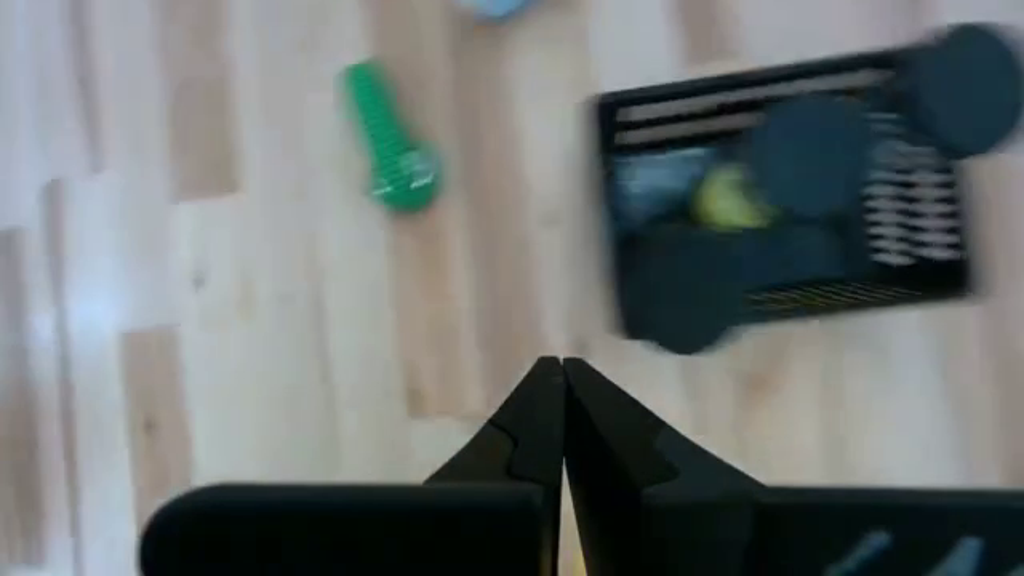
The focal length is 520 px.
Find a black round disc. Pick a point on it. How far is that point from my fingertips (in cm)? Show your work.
Where the fingertips would meet: pixel (562, 379), depth: about 10.9 cm
Black round disc: pixel (808, 144), depth: about 18.2 cm
Forward = object depth - fingertip depth = 18.2 - 10.9 = 7.3 cm
Right of the fingertips: about 9.4 cm
Down from the fingertips: about -7.0 cm
Total distance = sqrt(forward^2 + right^2 + down^2) = sqrt(7.3^2 + 9.4^2 + (-7.0)^2) = 13.8 cm
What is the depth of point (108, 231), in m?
0.322
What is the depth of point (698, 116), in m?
0.246
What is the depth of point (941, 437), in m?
0.269
